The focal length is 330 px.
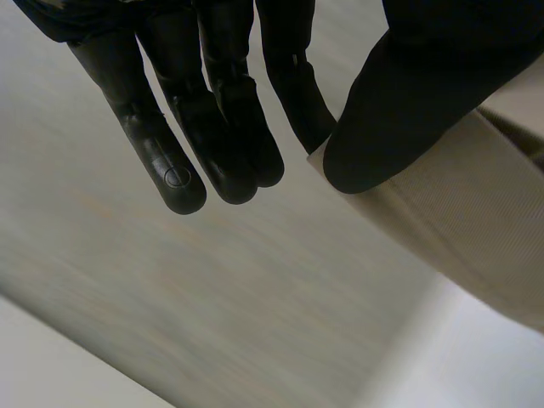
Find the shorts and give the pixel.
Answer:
[459, 221]

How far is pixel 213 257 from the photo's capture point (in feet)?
1.92

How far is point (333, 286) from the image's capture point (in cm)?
58.7

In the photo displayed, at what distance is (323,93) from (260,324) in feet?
1.38

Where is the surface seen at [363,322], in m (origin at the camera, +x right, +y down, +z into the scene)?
(0.160, 0.205, 0.589)

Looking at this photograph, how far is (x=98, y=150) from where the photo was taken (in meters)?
0.58

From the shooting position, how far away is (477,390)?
1.376 feet

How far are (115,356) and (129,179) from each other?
1.031ft

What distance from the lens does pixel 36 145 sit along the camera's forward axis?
1.905 feet

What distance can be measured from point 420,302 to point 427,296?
0.02 meters

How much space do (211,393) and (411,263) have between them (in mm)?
424

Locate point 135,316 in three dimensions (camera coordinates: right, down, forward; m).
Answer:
(-0.242, 0.194, 0.586)

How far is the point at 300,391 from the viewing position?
591mm

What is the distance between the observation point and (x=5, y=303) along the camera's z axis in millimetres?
586

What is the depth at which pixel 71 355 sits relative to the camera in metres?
0.57
